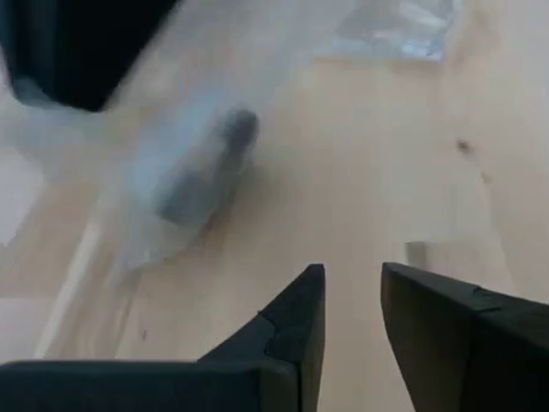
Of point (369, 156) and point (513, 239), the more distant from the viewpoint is point (369, 156).
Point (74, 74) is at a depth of 8.1 cm.
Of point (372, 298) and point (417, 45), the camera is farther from point (417, 45).
